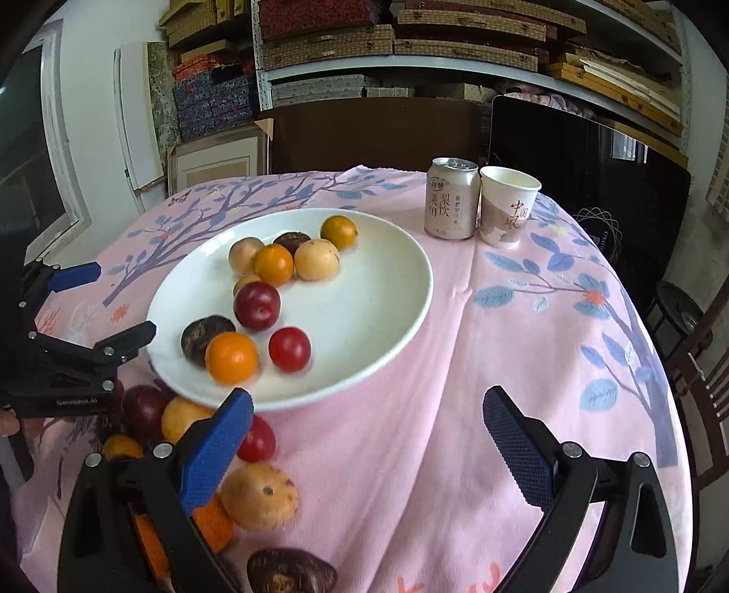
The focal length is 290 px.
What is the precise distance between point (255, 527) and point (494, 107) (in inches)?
43.33

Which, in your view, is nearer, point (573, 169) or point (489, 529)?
point (489, 529)

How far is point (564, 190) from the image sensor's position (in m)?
0.813

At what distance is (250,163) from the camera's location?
1.082 metres

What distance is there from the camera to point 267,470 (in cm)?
12.6

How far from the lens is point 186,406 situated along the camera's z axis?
0.149 meters

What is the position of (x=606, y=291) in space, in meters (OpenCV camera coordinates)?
(0.253, -0.009, 0.224)

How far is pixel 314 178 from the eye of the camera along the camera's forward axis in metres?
0.499

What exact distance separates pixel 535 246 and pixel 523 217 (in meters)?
0.049

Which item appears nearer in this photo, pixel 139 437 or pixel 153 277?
pixel 139 437

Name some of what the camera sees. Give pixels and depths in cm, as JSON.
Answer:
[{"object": "speckled yellow fruit", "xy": [260, 498], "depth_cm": 10.9}, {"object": "paper cup", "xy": [507, 205], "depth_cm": 27.4}, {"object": "pink drink can", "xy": [452, 198], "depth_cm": 29.8}]

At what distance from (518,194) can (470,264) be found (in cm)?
9.4

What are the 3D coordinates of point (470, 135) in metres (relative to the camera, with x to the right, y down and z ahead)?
(0.385, -0.597, 0.889)

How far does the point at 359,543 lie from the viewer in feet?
0.363

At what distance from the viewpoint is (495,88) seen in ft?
2.801

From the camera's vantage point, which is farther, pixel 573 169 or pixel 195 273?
pixel 573 169

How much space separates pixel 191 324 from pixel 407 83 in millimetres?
1194

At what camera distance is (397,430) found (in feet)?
0.539
